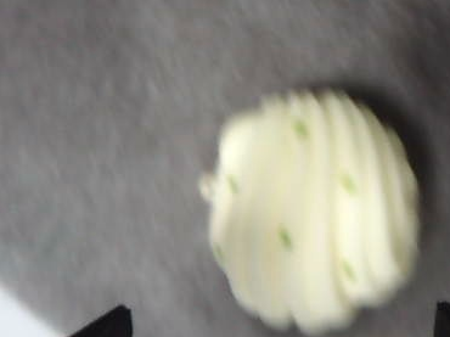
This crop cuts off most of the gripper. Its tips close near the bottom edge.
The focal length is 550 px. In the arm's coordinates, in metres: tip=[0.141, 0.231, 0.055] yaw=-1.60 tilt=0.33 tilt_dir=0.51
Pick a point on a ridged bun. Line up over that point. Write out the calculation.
Ridged bun: pixel (314, 212)
Going straight down, the gripper lands at: (292, 309)
Error right in the image: about 0.005 m
Error up in the image: about 0.024 m
Image right, in the arm's axes = (cos(yaw), sin(yaw)) = (cos(-1.60), sin(-1.60)) = (-0.029, -1.000)
Image up, in the arm's axes = (-sin(yaw), cos(yaw)) = (1.000, -0.029)
Move = error right * image right + error up * image up = 0.005 * (-0.029, -1.000) + 0.024 * (1.000, -0.029) = (0.024, -0.006) m
Target = tip + move = (0.141, 0.231) + (0.024, -0.006) = (0.165, 0.225) m
Distance to move = sqrt(0.024^2 + (-0.006)^2) = 0.025 m
Lined up before moving (within 0.02 m)? 0.025 >= 0.02, so no
